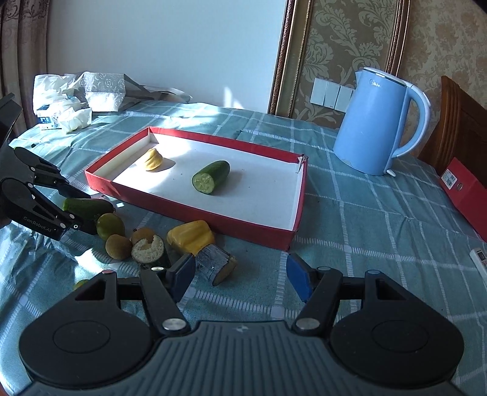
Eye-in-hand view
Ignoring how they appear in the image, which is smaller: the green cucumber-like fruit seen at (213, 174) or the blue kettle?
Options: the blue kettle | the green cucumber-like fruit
the green cucumber-like fruit

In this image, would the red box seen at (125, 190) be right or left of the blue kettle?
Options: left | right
left

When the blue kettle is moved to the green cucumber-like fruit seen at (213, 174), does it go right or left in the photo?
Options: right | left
left

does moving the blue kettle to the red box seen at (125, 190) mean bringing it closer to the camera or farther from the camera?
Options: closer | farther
closer

